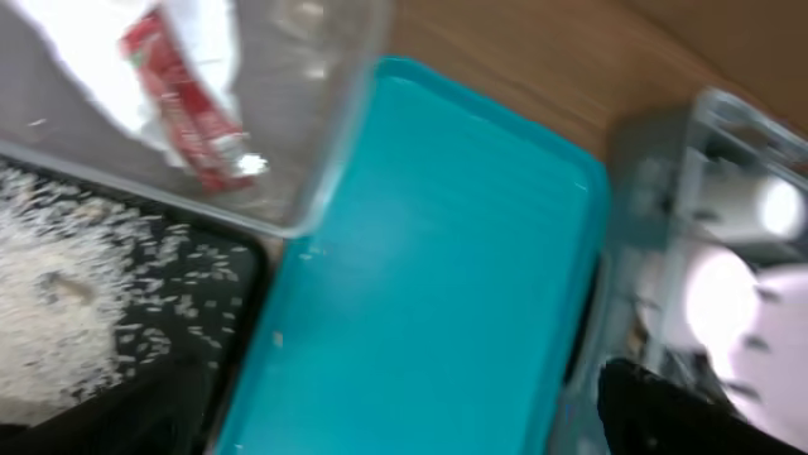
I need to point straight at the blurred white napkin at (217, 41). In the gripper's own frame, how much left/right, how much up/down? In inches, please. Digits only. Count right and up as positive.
[-5.8, 2.5]
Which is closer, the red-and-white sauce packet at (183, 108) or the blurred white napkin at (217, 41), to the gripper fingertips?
red-and-white sauce packet
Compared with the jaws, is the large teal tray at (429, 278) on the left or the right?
right
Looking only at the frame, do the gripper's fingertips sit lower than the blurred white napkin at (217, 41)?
yes
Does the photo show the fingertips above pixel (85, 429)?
yes
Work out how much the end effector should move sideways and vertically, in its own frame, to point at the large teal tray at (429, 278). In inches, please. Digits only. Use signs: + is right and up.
[0.9, -5.6]
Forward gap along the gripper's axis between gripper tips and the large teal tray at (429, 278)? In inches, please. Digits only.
10.2
